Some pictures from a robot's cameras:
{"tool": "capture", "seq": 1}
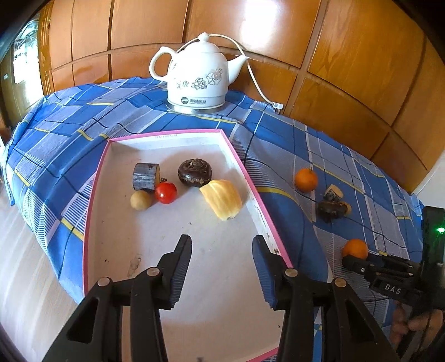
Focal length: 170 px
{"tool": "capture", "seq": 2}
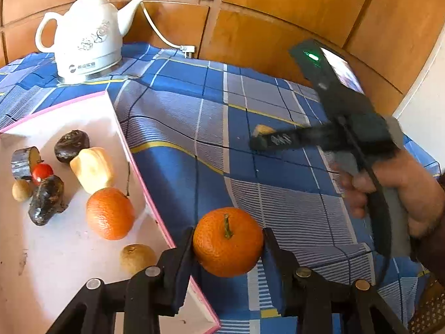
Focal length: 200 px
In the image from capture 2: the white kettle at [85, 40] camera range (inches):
8.8
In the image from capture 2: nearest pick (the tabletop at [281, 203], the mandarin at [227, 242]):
mandarin
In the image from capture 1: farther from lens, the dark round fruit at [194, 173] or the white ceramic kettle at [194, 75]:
white ceramic kettle
